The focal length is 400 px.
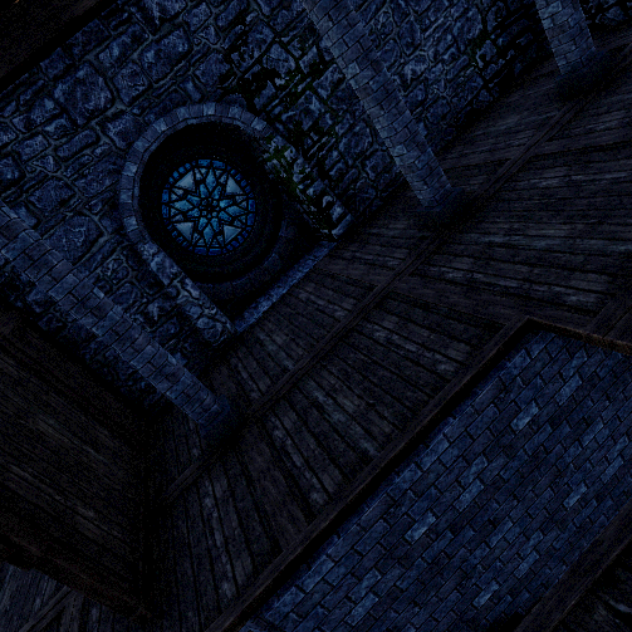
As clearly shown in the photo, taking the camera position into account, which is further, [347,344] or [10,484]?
[347,344]

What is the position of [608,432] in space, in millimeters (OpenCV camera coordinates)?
(3280, 1317, 4762)

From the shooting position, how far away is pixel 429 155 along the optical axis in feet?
19.2

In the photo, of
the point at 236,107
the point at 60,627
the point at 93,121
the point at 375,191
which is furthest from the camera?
the point at 375,191

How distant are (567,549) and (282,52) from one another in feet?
28.7

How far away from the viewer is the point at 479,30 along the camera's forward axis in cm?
880

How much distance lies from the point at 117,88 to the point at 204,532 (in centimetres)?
684

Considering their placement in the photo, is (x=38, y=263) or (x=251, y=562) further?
(x=38, y=263)

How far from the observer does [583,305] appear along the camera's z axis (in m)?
3.73

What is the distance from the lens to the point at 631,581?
2.25 meters

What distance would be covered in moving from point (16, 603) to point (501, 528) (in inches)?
274

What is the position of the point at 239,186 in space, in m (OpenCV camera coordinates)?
(-1.70, -2.82, 8.67)

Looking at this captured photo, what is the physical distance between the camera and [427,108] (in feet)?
28.7

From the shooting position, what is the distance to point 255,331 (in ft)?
26.0

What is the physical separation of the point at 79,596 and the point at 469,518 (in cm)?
490

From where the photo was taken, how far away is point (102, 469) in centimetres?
510

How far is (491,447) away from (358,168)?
6.23 meters

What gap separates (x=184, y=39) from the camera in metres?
6.68

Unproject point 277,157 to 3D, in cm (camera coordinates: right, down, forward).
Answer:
(-77, -302, 761)

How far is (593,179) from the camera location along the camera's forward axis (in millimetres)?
4994

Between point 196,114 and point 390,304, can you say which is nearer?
point 390,304

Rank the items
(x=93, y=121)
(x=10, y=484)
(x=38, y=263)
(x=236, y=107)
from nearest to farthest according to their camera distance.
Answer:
(x=10, y=484) < (x=38, y=263) < (x=93, y=121) < (x=236, y=107)

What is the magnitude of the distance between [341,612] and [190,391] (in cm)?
298
